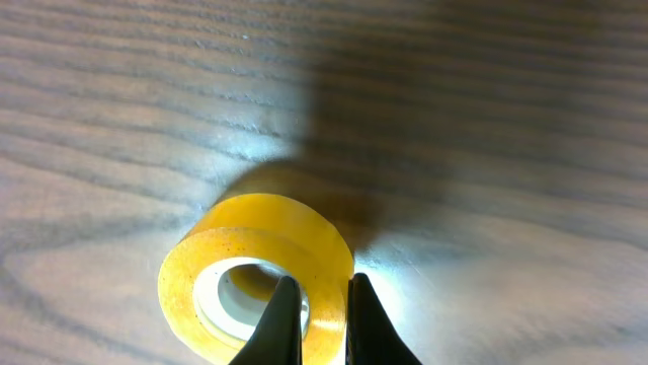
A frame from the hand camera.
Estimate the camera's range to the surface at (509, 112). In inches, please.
3.5
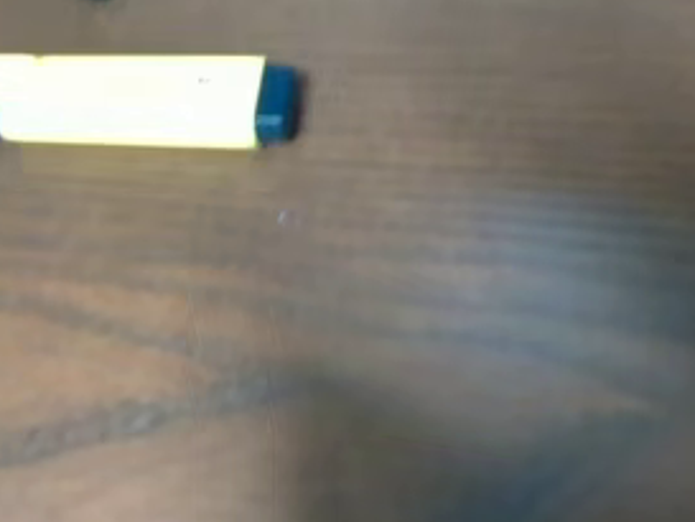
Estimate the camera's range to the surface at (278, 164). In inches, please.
8.8
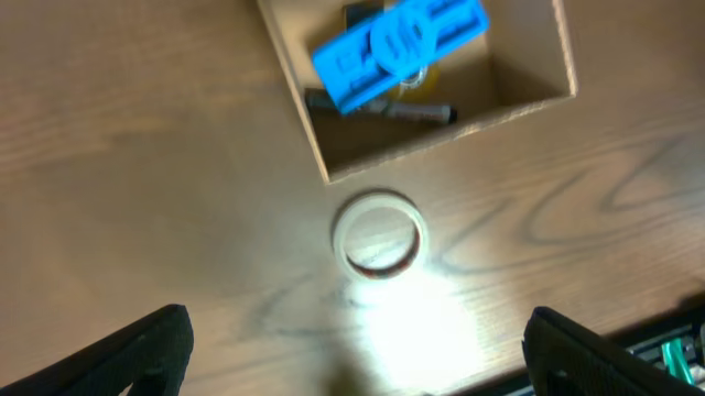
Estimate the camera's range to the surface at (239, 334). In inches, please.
14.4
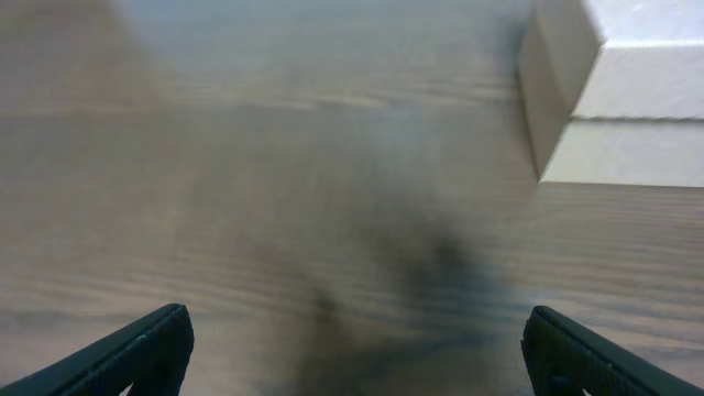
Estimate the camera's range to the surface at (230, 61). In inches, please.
14.4
